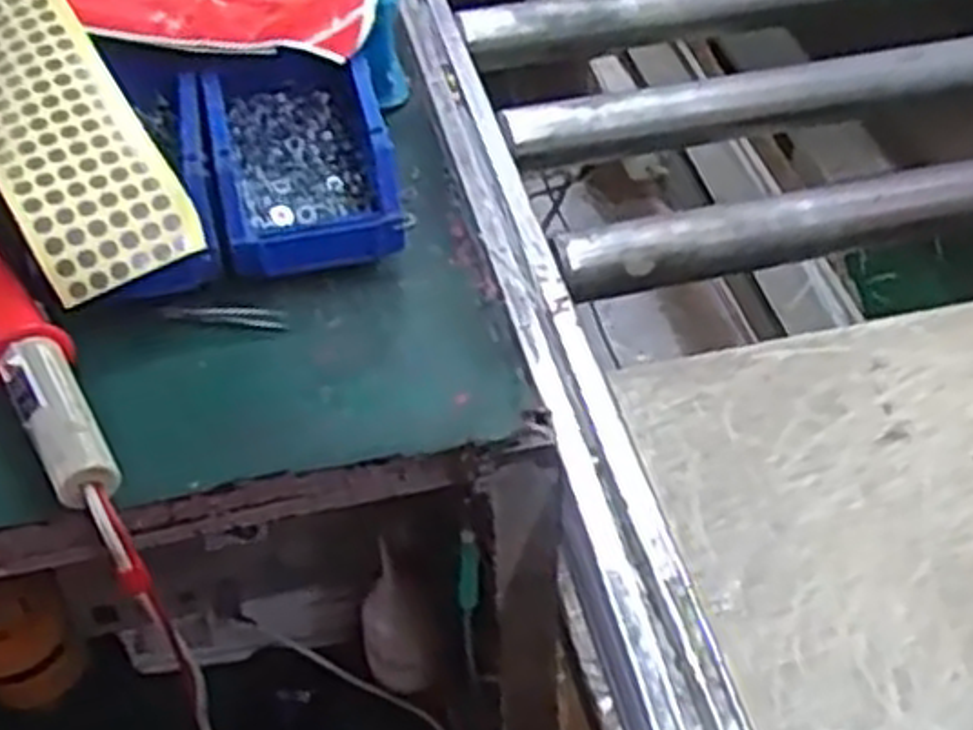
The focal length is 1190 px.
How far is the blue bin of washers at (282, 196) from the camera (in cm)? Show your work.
Opposite edges: (288, 53), (320, 272)
True size: about 13.5 cm
Apparent size = sqrt((320 - 288)^2 + (272 - 53)^2) = 221 px
Depth = focal length * true size / apparent size = 1190 * 13.5 / 221 = 72.7 cm
